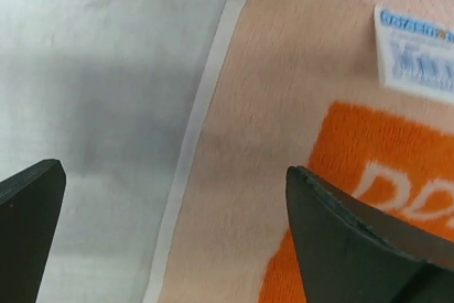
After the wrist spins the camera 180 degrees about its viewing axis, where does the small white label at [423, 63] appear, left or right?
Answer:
Left
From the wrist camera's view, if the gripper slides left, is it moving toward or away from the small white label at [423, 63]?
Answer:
Away from
